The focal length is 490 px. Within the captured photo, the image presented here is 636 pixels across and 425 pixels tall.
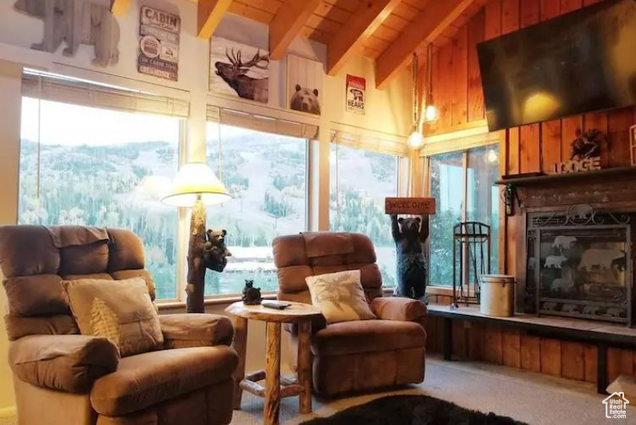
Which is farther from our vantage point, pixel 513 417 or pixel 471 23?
pixel 471 23

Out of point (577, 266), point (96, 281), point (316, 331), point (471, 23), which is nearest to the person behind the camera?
point (96, 281)

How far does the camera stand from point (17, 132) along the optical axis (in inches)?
116

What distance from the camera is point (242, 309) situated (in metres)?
2.78

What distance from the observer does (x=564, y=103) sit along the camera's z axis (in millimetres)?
3621

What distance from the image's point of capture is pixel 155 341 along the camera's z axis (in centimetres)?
250

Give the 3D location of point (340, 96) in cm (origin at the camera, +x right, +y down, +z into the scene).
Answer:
(21, -107, 457)

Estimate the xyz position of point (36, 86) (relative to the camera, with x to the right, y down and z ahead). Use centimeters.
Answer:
(-171, -77, 301)

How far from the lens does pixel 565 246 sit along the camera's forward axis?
12.5 feet

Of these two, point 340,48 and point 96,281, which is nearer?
point 96,281

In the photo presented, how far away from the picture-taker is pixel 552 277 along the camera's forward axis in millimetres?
3848

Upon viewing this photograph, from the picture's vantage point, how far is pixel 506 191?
4.13 meters

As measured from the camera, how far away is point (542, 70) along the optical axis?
373 centimetres

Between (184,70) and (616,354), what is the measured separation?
12.1ft

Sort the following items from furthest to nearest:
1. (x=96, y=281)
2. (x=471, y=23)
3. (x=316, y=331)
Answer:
1. (x=471, y=23)
2. (x=316, y=331)
3. (x=96, y=281)

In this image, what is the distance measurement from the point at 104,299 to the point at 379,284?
2.12m

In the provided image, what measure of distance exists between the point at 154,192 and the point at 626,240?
3336 millimetres

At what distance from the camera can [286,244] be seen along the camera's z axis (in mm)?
3645

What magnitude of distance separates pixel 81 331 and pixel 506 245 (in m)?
3.29

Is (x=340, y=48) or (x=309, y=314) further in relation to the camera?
(x=340, y=48)

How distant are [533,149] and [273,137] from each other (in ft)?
7.08

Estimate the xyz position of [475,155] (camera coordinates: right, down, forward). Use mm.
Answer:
(1463, -531, 4598)

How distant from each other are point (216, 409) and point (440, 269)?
9.66ft
